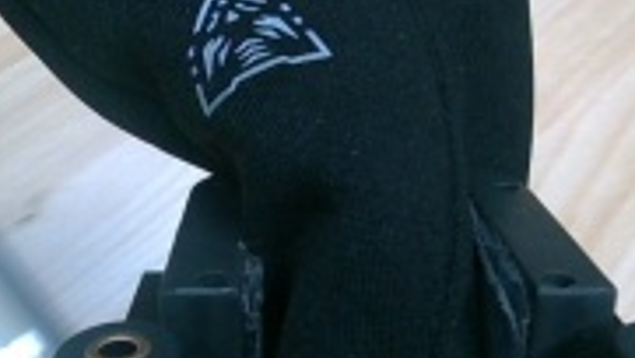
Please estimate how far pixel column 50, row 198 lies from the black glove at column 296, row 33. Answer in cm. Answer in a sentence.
Measured point to point, pixel column 50, row 198 and the black glove at column 296, row 33 are 18.8 centimeters apart.
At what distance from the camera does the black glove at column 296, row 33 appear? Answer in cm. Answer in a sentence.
The distance from the camera to the black glove at column 296, row 33 is 9.5 centimeters.
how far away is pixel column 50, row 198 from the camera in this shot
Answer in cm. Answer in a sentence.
Relative to the camera, pixel column 50, row 198 sits at a depth of 25.9 centimeters.
